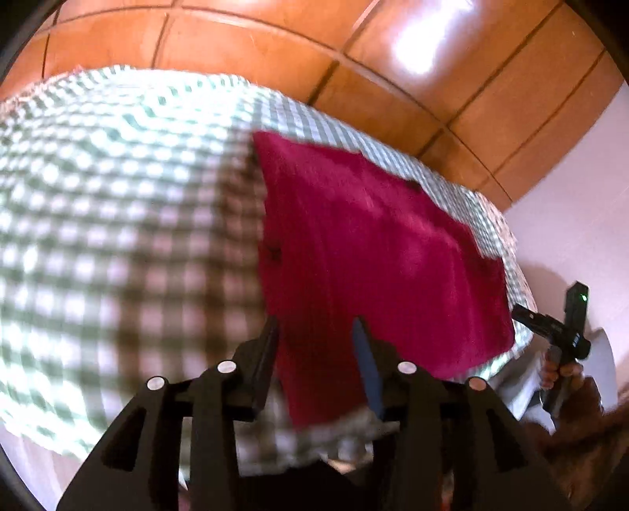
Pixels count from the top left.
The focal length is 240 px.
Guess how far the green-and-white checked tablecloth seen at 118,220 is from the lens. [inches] 5.2
